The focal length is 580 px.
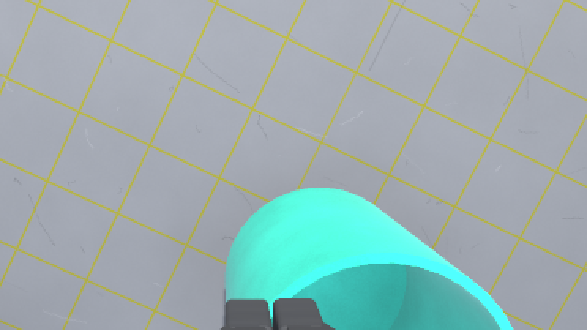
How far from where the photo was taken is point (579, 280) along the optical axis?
28.5 cm

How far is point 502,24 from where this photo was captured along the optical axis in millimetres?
262

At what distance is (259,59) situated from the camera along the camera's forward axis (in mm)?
250

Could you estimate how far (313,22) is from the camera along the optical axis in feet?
0.82

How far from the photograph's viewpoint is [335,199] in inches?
9.29

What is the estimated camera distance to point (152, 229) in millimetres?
254

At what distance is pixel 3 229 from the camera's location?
245mm

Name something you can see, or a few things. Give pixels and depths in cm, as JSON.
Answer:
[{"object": "mug", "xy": [376, 296], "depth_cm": 26.8}]
